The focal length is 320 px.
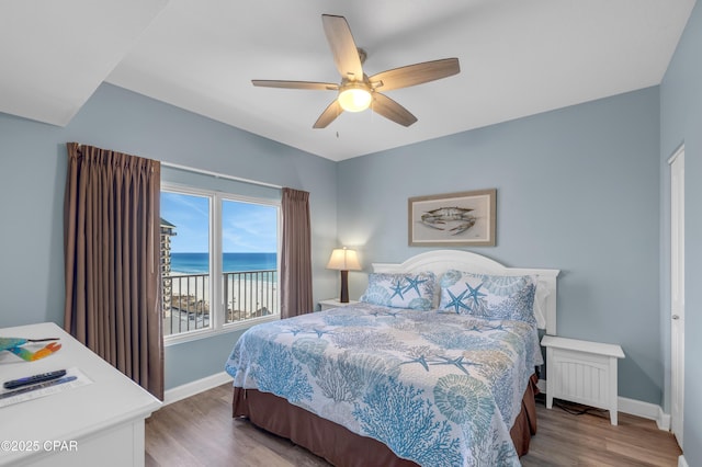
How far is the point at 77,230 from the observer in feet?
7.57

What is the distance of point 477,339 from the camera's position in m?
2.20

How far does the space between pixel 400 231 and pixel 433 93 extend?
1.83 m

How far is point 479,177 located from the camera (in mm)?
3504

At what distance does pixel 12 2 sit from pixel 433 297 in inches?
132

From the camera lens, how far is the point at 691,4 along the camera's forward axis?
67.9 inches

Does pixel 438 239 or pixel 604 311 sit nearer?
pixel 604 311

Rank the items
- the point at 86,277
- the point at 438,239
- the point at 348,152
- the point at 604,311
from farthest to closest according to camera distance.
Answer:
the point at 348,152, the point at 438,239, the point at 604,311, the point at 86,277

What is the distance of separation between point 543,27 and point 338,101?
52.4 inches

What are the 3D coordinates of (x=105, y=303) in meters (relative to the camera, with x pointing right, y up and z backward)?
(-1.88, -0.53, -2.41)

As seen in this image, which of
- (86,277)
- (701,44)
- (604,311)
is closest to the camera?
(701,44)

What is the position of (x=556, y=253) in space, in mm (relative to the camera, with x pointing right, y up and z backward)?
(1968, -194, -3018)

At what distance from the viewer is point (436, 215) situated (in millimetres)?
3787

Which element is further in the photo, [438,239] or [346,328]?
[438,239]

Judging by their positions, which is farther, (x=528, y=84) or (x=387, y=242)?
(x=387, y=242)

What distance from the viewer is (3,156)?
2.09 meters

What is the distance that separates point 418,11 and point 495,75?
0.98m

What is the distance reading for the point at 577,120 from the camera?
294 cm

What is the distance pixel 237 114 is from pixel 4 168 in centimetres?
174

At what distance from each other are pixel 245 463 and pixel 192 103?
9.59 ft

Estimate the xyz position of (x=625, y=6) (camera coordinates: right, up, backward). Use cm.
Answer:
(152, 126, -175)

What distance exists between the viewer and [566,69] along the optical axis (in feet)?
7.76

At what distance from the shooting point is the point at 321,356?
79.0 inches
